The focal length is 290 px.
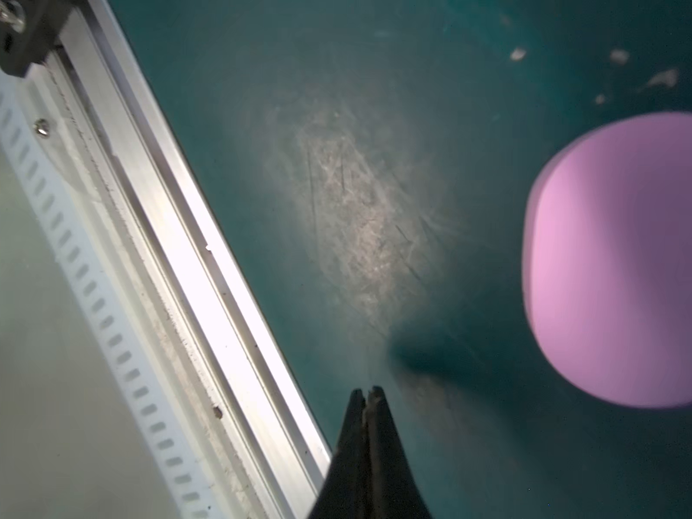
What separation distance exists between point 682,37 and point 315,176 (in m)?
0.107

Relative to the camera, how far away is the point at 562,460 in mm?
97

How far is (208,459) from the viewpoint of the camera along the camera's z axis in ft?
0.572

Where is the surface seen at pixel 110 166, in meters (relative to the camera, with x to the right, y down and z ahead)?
(-0.127, -0.047, 0.162)

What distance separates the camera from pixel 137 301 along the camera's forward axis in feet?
0.561

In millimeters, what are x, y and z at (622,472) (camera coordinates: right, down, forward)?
(86, 62, 90)

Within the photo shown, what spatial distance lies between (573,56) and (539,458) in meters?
0.117

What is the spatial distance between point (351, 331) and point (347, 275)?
0.022 metres

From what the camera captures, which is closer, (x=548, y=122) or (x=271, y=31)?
(x=548, y=122)

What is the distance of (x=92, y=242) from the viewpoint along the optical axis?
0.582 feet

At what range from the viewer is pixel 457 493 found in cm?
11.6

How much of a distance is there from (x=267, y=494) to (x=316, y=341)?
94 millimetres

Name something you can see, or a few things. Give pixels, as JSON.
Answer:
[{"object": "lilac case", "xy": [646, 261]}]

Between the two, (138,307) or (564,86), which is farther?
(138,307)

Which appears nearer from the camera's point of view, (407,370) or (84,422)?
(407,370)

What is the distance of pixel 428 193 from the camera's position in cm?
9.5

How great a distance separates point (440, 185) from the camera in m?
0.093

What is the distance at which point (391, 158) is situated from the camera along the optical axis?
9.8 centimetres
